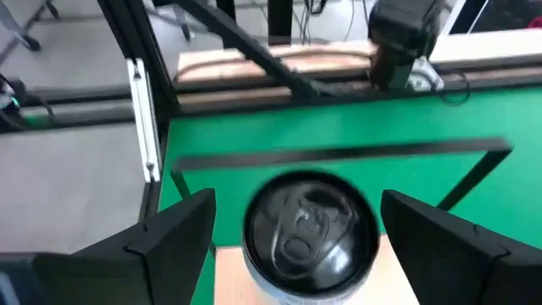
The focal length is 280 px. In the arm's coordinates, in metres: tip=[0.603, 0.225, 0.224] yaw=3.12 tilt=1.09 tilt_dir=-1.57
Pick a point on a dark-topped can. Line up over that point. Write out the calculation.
Dark-topped can: pixel (309, 229)
Going straight down, the gripper lands at: (298, 213)
Gap right in the picture ~ 0.004 m
Gap up in the picture ~ -0.007 m
Picture right, in the arm's axes = (cos(yaw), sin(yaw)) = (cos(3.12), sin(3.12)) = (-1.000, 0.022)
Picture up, in the arm's axes = (-sin(yaw), cos(yaw)) = (-0.022, -1.000)
Move = gap right * picture right + gap up * picture up = 0.004 * (-1.000, 0.022) + (-0.007) * (-0.022, -1.000) = (-0.004, 0.007) m
Target = tip + move = (0.603, 0.225) + (-0.004, 0.007) = (0.599, 0.232) m
Length of the move = sqrt((-0.004)**2 + 0.007**2) = 0.008 m
Already lined up (within 0.02 m)? 0.008 < 0.02, so yes
